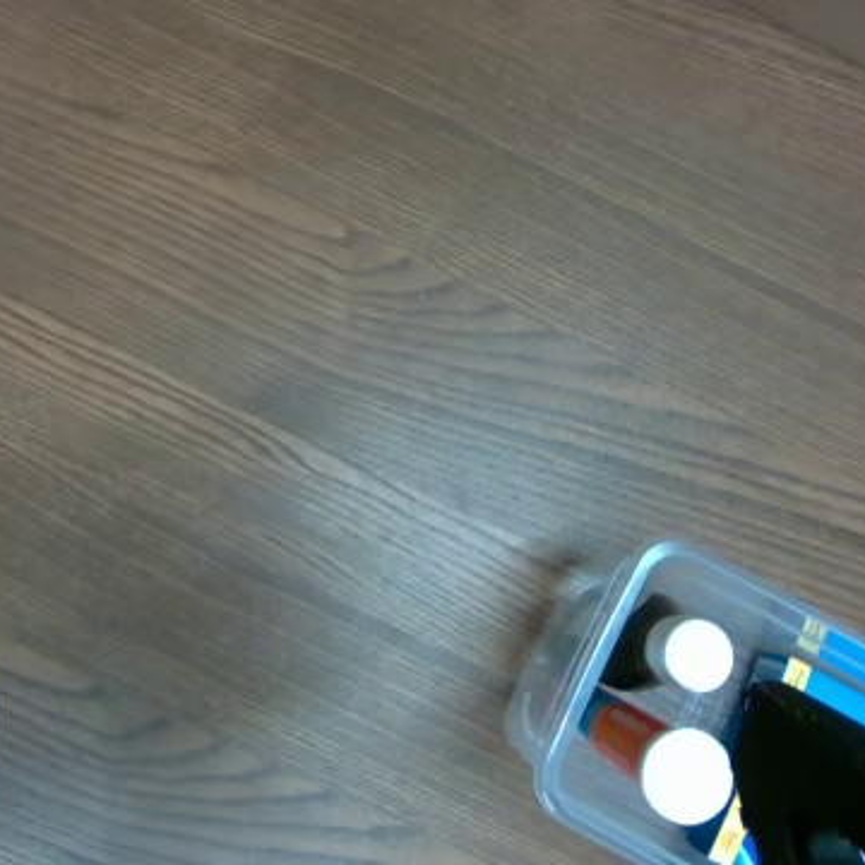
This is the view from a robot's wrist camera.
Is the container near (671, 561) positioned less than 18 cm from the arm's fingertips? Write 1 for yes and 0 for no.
0

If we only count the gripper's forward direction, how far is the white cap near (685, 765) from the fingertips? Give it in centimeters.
13.6

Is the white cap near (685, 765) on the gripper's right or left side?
right

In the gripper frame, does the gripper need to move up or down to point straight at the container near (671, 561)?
down

